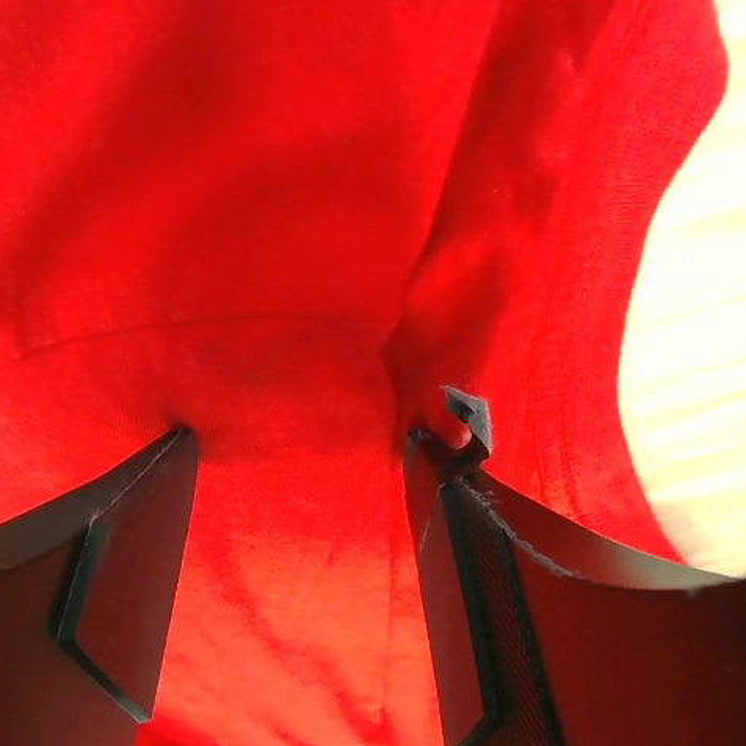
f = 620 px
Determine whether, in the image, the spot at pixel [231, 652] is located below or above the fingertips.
In the image, the spot at pixel [231, 652] is below the fingertips.
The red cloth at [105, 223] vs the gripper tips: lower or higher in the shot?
The red cloth at [105, 223] is higher in the shot.
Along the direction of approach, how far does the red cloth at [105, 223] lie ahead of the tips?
The red cloth at [105, 223]: 2.0 centimetres.
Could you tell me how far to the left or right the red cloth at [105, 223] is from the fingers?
Close to 3.8 centimetres left.
